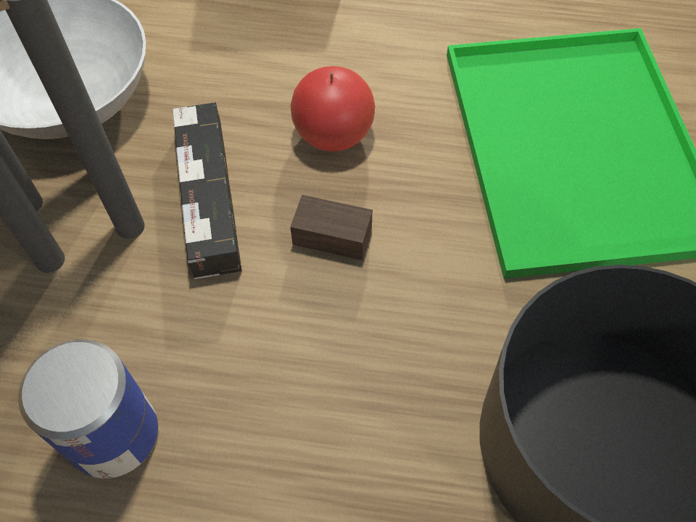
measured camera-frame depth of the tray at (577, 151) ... 0.76 meters.
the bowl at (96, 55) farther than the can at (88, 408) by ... 0.31 meters.
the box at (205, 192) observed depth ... 0.70 meters.
